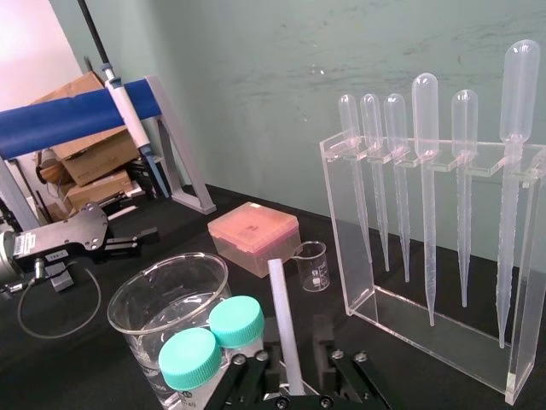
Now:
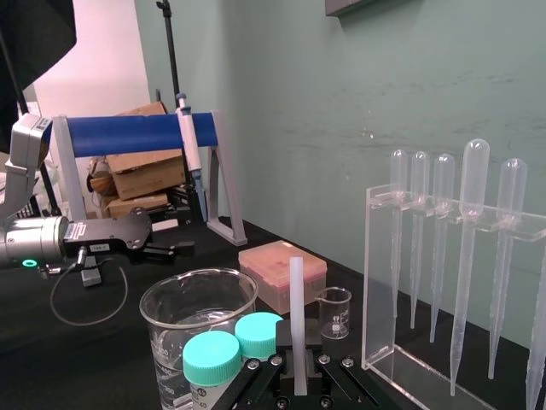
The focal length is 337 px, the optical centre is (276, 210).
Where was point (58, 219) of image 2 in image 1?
[1, 234]
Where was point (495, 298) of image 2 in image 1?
[460, 234]
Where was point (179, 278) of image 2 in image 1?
[145, 273]
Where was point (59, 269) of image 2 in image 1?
[20, 285]
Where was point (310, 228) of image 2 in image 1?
[278, 178]
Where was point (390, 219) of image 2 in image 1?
[349, 168]
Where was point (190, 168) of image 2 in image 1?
[137, 145]
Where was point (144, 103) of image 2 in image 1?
[76, 75]
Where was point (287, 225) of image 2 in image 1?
[253, 182]
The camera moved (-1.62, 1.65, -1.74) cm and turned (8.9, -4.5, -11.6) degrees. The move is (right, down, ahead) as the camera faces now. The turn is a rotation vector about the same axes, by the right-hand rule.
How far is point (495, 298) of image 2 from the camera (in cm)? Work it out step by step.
Same point in image 1: (460, 234)
Lens distortion: small
Without the rotation = (460, 234) rotated by (-8.9, 4.5, 11.6) degrees = (488, 333)
Parallax in y = 333 - 298 = 35 px
Pixels from centre = 333 - 210 = 123 px
Depth = (focal length × move down - pixels from centre × move ahead) / parallax = (337 × 1.65 - 123 × (-1.74)) / 35 = (556.05 - (-214.02)) / 35 = 770.07 / 35 = 22.0 cm
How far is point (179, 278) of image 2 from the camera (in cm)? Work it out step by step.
Same point in image 1: (145, 273)
Lens distortion: small
Without the rotation = (145, 273) rotated by (-8.9, 4.5, 11.6) degrees = (155, 300)
Parallax in x = 155 - 179 = -24 px
Pixels from centre = 155 - 276 = -121 px
Depth = (focal length × move right - pixels from centre × move ahead) / parallax = (337 × (-1.62) - (-121) × (-1.74)) / (-24) = (-545.94 - 210.54) / (-24) = -756.48 / (-24) = 31.5 cm
